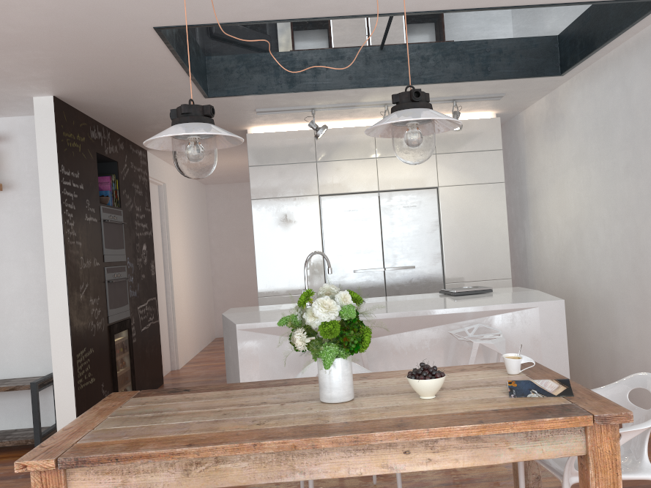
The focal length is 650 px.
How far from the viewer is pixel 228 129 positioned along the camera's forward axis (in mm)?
6144

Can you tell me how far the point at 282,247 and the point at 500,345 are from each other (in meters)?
2.73

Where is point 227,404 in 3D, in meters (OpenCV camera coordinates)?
(-0.38, 0.62, 2.52)

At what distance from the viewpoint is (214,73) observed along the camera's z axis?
15.9 feet

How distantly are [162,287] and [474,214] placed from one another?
12.3 ft

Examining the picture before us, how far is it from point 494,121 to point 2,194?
4293 mm

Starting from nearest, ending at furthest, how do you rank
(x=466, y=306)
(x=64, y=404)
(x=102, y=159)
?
(x=466, y=306), (x=64, y=404), (x=102, y=159)

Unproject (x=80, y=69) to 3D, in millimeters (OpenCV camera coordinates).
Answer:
(-1492, -1061, 3999)

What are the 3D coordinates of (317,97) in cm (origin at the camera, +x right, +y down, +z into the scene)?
(-6, -115, 512)

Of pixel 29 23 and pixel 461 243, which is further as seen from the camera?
pixel 461 243

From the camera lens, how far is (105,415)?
2.50 m

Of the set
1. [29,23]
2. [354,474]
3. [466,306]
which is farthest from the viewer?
[466,306]

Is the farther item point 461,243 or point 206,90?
point 461,243

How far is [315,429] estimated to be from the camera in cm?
206

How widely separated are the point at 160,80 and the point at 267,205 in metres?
1.97

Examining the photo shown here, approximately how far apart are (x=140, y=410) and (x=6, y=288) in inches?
122

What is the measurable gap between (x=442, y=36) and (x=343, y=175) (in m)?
1.74

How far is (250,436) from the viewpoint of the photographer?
2.05m

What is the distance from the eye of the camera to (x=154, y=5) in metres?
3.08

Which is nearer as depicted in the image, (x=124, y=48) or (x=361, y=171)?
(x=124, y=48)

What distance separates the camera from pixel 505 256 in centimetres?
610

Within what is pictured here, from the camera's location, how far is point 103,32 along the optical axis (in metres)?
3.39

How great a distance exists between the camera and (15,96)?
4.52m
